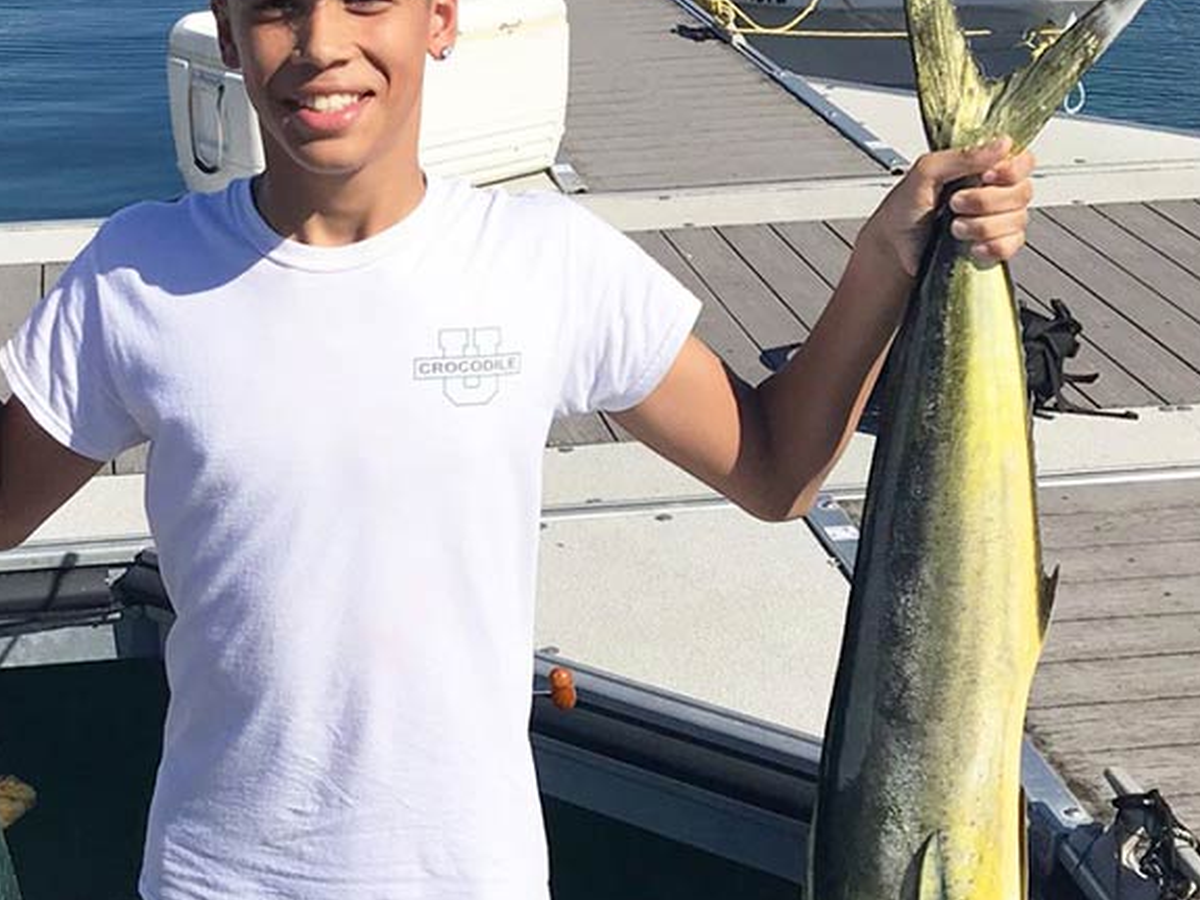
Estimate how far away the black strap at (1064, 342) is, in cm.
489.1
